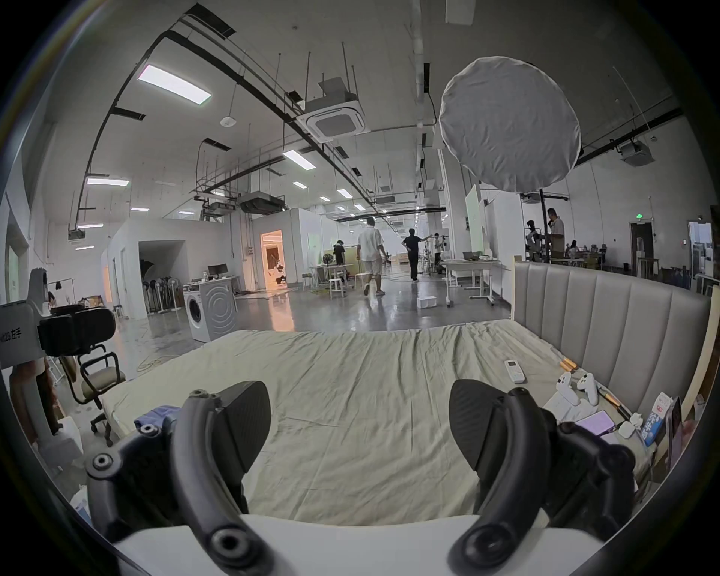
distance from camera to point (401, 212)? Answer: The distance from the camera to point (401, 212) comes out to 7.59 meters.
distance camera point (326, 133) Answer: Relative to the camera, point (326, 133) sits at a depth of 3.16 meters.
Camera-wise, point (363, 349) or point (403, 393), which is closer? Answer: Measured from the camera, the closer of point (363, 349) and point (403, 393) is point (403, 393).
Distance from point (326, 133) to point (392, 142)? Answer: distance from point (392, 142) to point (326, 133) is roughly 4.54 meters
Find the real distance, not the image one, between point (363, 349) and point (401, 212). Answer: Going straight from point (363, 349) to point (401, 212) covers 7.46 meters.
